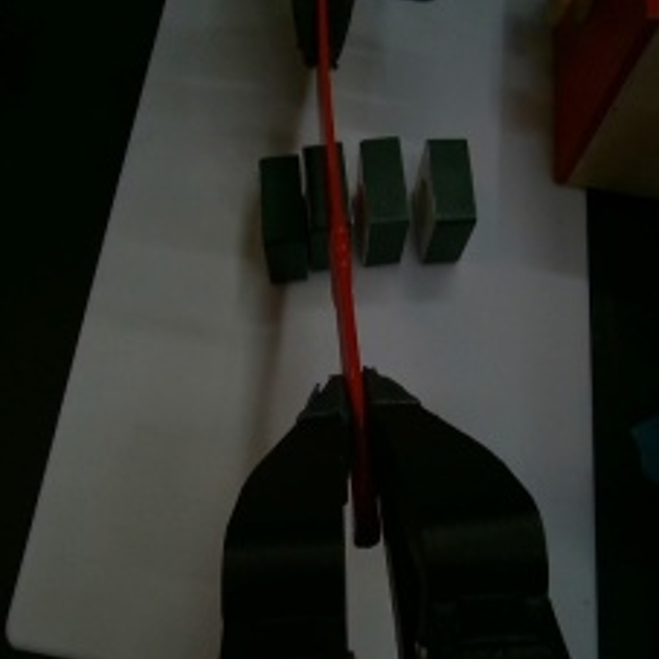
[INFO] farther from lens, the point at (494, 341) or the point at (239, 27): The point at (239, 27).
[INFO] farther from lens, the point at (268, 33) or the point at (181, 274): The point at (268, 33).
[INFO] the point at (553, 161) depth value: 27.9 cm.
